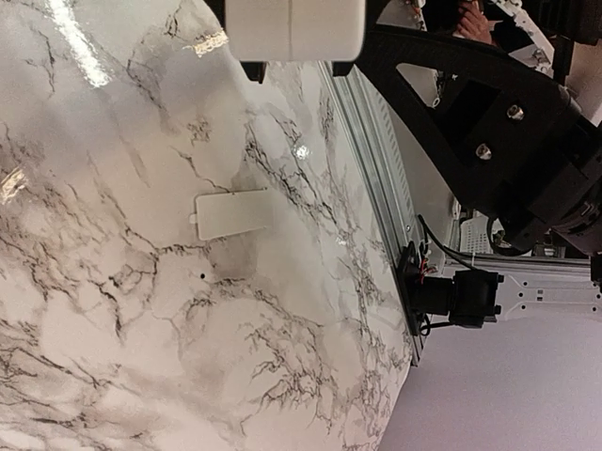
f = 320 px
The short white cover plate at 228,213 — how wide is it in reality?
2.5 cm
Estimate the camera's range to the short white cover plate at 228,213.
18.4 cm
